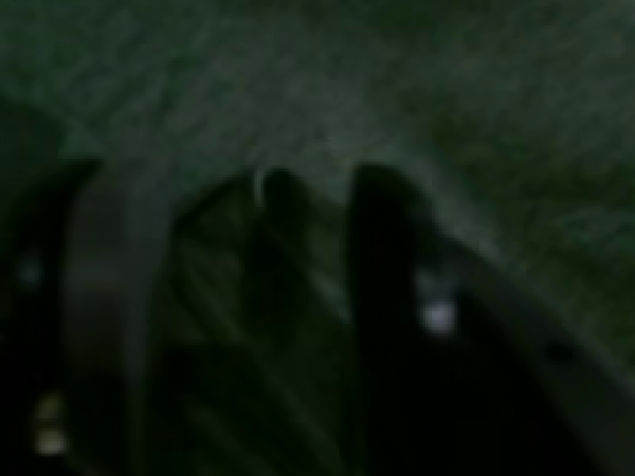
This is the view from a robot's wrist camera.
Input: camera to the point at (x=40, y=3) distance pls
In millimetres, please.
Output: about 127mm
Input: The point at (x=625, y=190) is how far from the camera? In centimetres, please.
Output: about 13.9cm
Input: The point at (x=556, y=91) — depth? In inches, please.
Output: about 5.3in
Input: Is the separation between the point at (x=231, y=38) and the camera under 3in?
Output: no
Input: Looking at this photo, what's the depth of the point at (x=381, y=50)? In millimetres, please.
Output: about 136mm
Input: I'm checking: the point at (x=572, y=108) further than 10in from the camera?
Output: no
